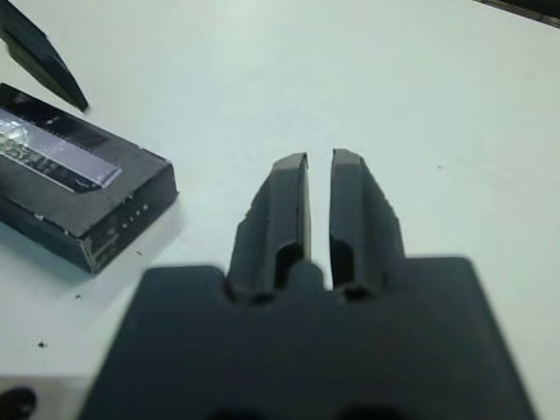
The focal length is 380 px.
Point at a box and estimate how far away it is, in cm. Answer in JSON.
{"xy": [70, 185], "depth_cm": 16.3}
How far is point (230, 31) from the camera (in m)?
0.364
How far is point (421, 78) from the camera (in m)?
0.359
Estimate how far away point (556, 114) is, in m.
0.351
